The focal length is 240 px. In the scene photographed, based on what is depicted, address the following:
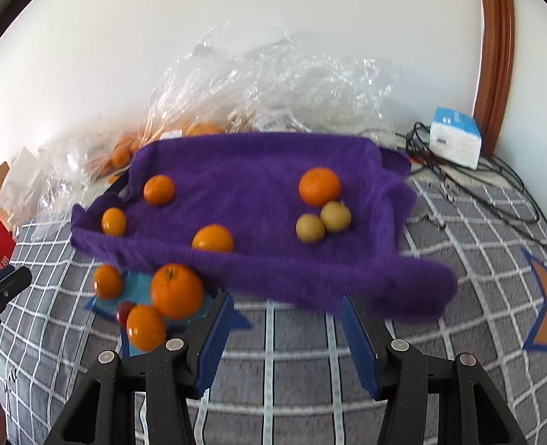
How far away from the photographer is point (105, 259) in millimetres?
212

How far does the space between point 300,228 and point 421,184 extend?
0.562ft

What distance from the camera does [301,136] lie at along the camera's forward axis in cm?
29.8

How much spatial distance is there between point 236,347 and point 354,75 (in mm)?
360

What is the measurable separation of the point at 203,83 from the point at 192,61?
56 mm

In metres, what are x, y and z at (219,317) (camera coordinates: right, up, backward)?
(-0.022, -0.038, -0.092)

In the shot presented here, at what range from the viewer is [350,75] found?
0.966 feet

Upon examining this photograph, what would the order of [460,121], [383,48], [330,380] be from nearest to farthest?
[330,380], [460,121], [383,48]

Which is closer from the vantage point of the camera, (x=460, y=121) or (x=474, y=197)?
(x=474, y=197)

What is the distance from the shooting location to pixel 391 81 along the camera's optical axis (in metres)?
0.313

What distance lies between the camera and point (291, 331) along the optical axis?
0.510 feet

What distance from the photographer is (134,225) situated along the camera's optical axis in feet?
0.822

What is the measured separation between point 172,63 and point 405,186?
453mm

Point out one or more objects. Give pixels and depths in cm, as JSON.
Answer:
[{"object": "purple towel", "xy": [251, 189], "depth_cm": 27.1}]

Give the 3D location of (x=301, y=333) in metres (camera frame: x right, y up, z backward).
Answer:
(0.019, -0.076, -0.154)

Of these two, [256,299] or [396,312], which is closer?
[396,312]

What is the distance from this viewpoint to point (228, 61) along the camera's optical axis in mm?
340

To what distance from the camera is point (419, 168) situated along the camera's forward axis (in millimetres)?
286
